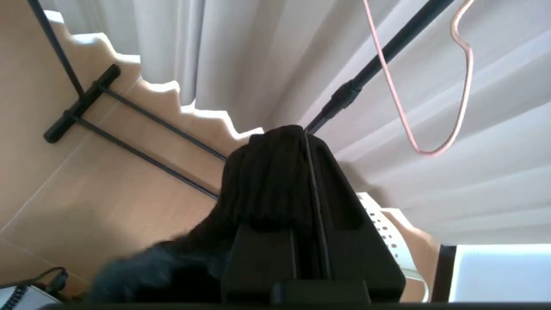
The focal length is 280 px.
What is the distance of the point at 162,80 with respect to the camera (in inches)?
47.73

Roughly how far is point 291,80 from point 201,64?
0.314m

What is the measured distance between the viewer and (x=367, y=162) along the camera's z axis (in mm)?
1107

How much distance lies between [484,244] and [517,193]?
0.508 meters

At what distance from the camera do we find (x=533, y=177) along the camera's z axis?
30.65 inches

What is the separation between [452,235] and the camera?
4.299ft

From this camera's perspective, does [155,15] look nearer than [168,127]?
Yes

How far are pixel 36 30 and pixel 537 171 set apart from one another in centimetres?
185.3

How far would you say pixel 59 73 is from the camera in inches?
45.18

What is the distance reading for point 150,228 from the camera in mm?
1066

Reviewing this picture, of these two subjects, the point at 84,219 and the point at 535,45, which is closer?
the point at 535,45

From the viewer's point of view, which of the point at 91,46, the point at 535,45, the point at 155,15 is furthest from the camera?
the point at 91,46

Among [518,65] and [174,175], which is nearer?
[518,65]

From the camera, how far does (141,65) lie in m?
1.110

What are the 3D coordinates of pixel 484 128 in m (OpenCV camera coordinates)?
(0.540, -0.065, 0.709)

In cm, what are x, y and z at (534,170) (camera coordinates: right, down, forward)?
(71.2, 4.4, 75.5)

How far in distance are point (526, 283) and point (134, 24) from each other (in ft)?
5.584

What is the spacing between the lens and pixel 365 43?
640 millimetres

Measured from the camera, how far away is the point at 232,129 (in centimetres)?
129.3

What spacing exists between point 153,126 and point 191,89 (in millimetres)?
233

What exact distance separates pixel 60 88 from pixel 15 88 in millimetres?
144

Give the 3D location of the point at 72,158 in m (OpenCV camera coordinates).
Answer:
(-0.761, 0.018, 1.061)

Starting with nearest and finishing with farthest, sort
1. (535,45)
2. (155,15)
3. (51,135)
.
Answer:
(535,45)
(155,15)
(51,135)
